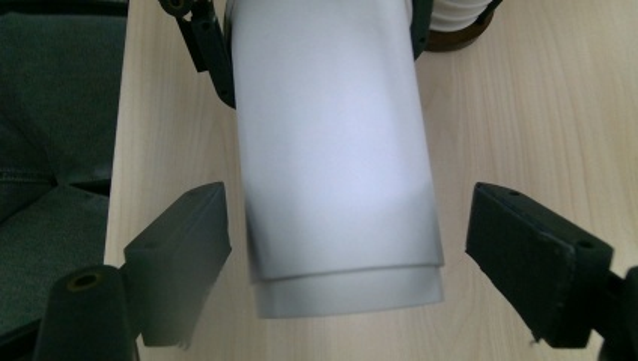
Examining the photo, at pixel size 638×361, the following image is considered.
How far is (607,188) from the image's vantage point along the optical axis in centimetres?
26.8

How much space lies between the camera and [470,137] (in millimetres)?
266

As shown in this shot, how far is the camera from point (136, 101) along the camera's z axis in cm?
24.5

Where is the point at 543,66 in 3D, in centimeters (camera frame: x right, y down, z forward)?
(19.9, -10.0, 28.7)

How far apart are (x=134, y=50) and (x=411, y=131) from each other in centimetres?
24.3

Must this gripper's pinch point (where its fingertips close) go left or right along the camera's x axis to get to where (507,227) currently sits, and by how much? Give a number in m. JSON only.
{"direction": "right", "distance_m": 0.037}

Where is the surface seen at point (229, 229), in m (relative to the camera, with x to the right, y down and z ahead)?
(-0.064, 0.035, 0.234)

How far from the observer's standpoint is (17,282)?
0.886ft

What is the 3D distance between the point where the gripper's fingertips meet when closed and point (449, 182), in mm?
172

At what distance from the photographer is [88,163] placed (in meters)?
0.339

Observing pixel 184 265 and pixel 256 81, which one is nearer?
pixel 184 265

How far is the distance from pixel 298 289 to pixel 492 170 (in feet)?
0.744

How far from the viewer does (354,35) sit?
104 mm

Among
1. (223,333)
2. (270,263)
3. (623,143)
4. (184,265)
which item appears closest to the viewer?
(184,265)

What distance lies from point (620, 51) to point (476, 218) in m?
0.335

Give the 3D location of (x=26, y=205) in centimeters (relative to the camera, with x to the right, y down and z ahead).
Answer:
(-27.6, 2.4, 30.7)

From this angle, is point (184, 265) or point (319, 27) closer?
point (184, 265)

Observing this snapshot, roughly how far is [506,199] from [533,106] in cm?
24.8

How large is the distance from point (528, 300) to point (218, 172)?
0.209 m

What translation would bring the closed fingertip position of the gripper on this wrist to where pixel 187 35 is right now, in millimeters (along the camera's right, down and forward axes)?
(-58, -61, 11)

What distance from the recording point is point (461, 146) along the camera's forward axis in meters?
0.264

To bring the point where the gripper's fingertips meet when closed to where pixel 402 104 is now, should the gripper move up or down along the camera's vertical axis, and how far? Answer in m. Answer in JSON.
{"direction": "up", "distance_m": 0.031}

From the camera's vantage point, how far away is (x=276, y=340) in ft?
0.728

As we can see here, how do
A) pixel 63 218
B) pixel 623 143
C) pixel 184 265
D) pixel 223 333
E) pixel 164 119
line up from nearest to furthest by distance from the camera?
1. pixel 184 265
2. pixel 223 333
3. pixel 164 119
4. pixel 623 143
5. pixel 63 218

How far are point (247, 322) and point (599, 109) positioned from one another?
34.0 centimetres

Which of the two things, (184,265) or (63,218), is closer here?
(184,265)

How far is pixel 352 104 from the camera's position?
0.099m
